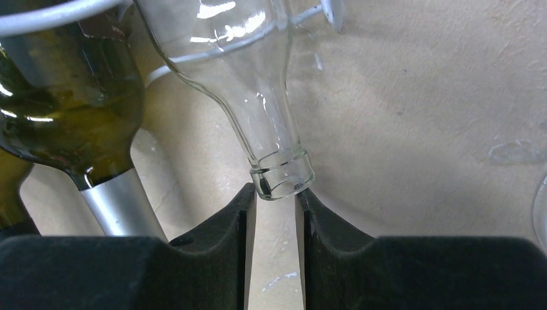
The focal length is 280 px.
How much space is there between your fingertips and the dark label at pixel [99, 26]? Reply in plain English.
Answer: About 113 millimetres straight-line.
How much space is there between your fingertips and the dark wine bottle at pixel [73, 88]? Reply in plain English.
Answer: About 105 millimetres straight-line.
